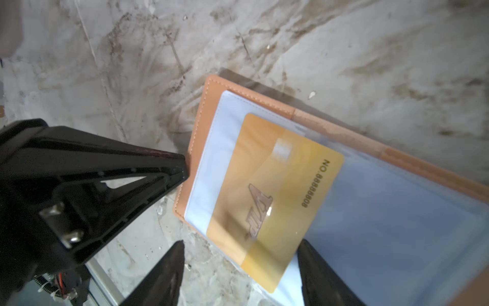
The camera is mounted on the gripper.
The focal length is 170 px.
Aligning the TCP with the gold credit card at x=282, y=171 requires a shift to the right.
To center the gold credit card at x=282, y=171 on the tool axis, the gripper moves 0.8 inches right and 1.6 inches up.
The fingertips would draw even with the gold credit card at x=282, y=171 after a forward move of 0.5 inches.
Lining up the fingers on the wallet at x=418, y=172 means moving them 3.0 inches right and 1.9 inches up.
